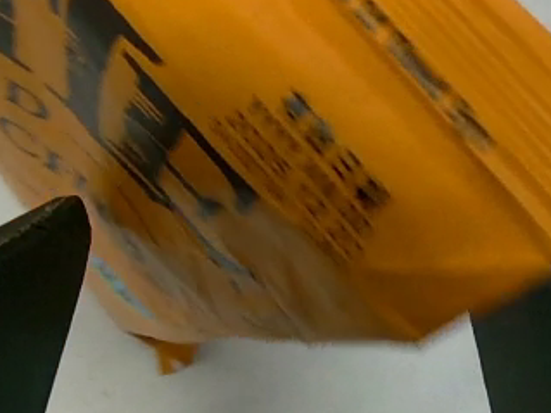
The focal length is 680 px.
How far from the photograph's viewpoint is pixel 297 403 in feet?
1.016

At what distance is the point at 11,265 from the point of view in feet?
0.380

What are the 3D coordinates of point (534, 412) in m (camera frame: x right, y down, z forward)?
(0.040, 0.031, 0.106)

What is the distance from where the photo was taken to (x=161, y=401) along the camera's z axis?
31.5 centimetres

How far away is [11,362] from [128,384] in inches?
8.20

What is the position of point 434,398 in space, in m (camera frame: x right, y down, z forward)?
(0.070, 0.084, 0.305)

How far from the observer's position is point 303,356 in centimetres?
31.5

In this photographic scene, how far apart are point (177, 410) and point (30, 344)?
0.199m

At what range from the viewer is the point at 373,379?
1.015 feet

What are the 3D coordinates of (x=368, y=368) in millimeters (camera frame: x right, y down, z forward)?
(42, 72, 311)

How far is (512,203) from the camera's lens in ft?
0.260

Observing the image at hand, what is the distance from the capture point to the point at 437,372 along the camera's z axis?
0.308 m

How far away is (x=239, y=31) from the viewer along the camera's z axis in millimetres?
85

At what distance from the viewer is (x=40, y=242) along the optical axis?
0.129m
